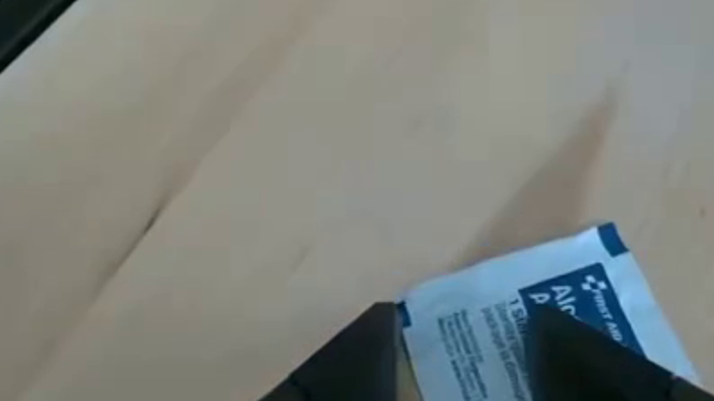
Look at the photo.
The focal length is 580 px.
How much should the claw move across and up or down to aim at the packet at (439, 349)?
left: 0.006 m / down: 0.003 m
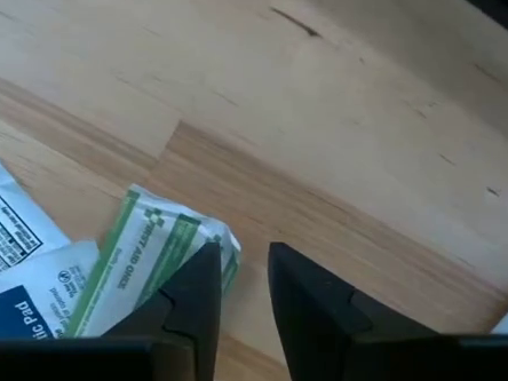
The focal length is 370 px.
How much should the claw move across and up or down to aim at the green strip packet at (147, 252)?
left: 0.030 m / up: 0.003 m
